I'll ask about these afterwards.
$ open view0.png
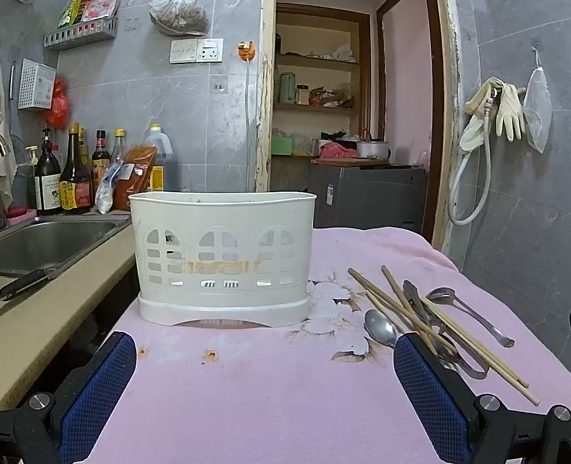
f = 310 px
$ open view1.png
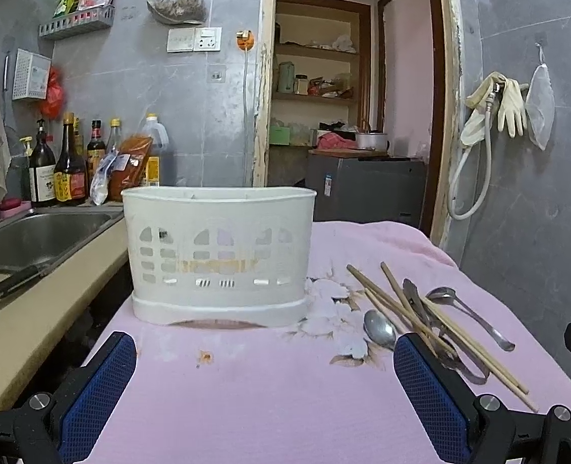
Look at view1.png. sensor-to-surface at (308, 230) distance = 0.29 m
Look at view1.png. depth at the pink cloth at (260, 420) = 0.18 m
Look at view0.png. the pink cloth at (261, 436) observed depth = 0.17 m
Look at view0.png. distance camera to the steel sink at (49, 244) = 0.66 m
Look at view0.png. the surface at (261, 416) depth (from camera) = 0.18 m
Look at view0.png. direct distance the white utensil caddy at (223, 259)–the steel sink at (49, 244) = 0.69 m
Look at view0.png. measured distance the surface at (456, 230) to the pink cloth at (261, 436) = 1.15 m
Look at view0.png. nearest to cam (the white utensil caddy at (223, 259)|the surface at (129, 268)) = the white utensil caddy at (223, 259)
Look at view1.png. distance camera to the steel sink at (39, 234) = 0.63 m
